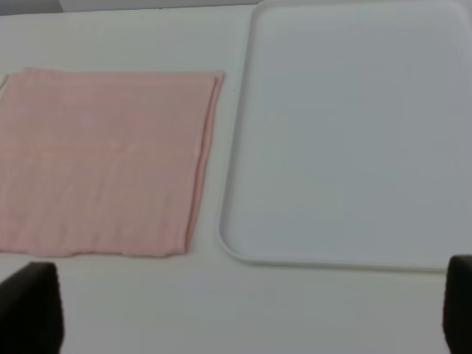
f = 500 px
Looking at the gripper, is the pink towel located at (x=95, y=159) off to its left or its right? left
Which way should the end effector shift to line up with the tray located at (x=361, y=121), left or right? right
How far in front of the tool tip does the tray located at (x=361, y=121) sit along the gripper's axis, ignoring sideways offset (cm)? roughly 39 cm
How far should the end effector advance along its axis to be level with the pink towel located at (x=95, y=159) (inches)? roughly 15 in
